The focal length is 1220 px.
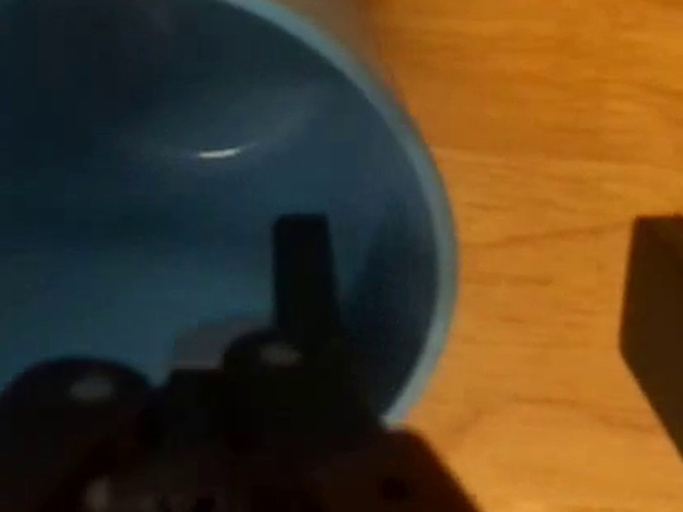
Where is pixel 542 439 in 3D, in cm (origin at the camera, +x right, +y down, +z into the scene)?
(4.1, 3.8, 25.8)

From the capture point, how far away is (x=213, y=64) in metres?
0.22

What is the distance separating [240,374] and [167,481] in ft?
0.04

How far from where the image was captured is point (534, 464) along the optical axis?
0.856 feet

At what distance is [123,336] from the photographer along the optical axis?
19.5 centimetres

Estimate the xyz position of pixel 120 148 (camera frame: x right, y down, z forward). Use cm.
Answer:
(-4.1, -2.0, 22.3)

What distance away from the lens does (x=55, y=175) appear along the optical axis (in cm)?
21.1

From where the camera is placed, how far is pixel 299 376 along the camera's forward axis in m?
0.12

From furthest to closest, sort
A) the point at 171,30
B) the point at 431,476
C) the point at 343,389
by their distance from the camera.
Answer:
the point at 171,30 → the point at 343,389 → the point at 431,476

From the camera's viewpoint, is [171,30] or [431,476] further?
[171,30]

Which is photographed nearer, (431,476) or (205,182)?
(431,476)

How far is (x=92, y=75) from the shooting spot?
0.22 m

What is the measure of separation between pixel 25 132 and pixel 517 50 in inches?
3.49

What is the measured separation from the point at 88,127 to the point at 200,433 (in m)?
0.11

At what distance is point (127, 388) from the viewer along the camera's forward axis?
118 millimetres

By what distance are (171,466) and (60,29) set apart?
0.395ft

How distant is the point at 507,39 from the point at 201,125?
0.06 meters

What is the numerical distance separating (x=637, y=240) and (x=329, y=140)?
0.219 feet

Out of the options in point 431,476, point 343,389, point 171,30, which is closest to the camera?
point 431,476

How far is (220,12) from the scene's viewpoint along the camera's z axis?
21.7 centimetres

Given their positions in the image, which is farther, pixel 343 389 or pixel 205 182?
pixel 205 182

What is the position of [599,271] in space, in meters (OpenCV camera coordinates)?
(0.050, 0.003, 0.240)

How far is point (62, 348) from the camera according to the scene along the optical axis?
0.19m
